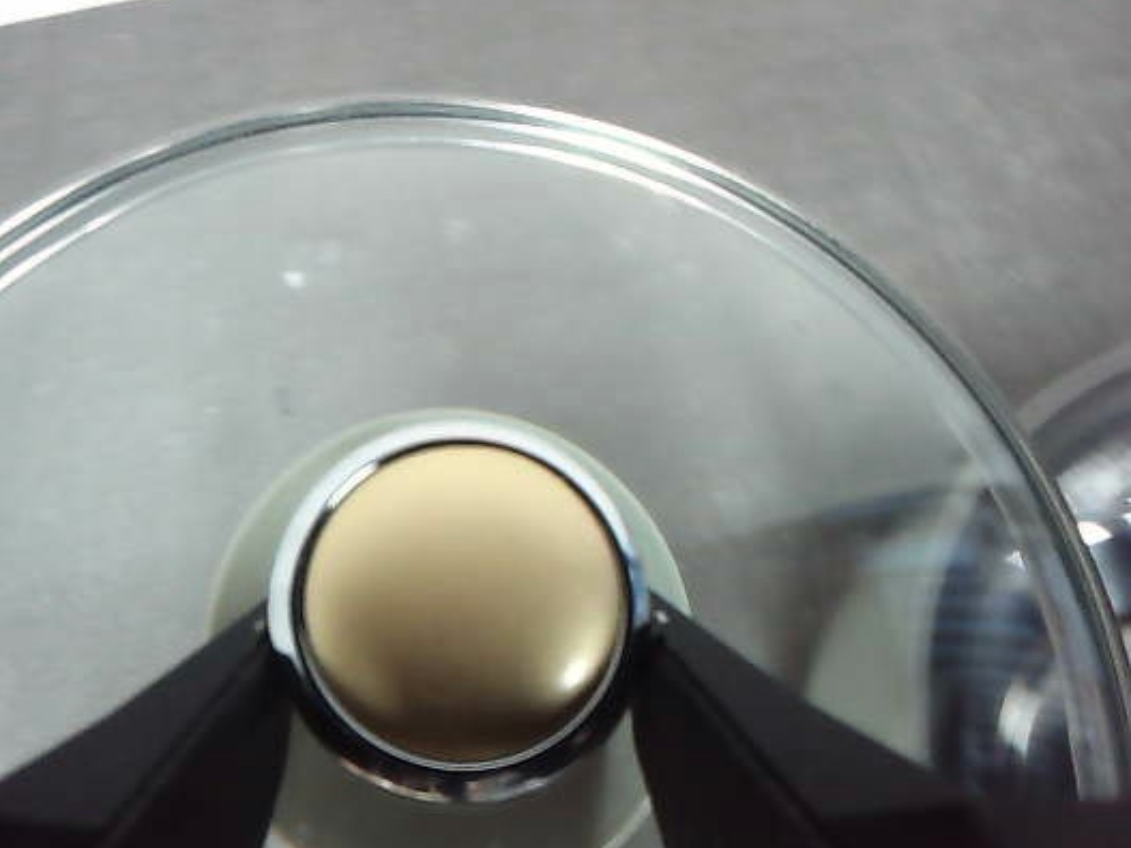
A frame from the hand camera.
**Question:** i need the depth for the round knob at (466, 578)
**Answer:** 10.7 centimetres, roughly.

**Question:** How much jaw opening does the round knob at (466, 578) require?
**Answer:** About 3.5 centimetres across.

